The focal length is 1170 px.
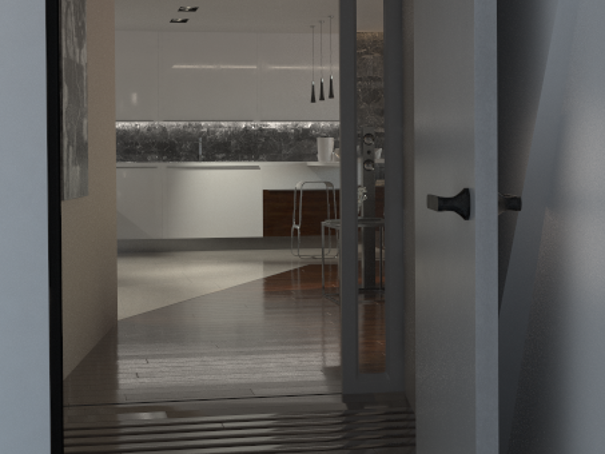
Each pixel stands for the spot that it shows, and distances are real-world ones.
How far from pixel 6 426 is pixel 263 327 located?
14.8ft

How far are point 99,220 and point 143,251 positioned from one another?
20.8 ft

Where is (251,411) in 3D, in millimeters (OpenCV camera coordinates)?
(-211, 763, 4893)

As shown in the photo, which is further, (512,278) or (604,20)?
(512,278)

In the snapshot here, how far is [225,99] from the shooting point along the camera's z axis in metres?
13.5

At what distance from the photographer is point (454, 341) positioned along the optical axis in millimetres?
2361

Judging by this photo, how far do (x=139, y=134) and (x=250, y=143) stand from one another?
4.30ft

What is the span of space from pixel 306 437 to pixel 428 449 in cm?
168

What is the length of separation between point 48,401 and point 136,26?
1037cm

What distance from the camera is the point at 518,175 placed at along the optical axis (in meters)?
2.32

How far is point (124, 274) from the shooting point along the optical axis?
35.0ft

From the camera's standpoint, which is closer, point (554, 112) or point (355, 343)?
point (554, 112)

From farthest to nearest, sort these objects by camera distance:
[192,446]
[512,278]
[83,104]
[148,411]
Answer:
[83,104]
[148,411]
[192,446]
[512,278]

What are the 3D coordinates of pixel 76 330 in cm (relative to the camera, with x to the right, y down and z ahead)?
(-115, 52, 601)

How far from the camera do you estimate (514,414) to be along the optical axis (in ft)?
8.81

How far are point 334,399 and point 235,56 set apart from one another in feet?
29.1

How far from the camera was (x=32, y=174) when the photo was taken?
9.16ft

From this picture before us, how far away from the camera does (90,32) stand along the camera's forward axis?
21.2 ft

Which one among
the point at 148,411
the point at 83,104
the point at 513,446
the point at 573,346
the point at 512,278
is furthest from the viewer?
the point at 83,104

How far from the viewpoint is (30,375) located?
2.82 m

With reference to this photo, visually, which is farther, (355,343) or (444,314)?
(355,343)

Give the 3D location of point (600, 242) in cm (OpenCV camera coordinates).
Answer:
(49, 2, 192)

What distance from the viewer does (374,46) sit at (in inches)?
205
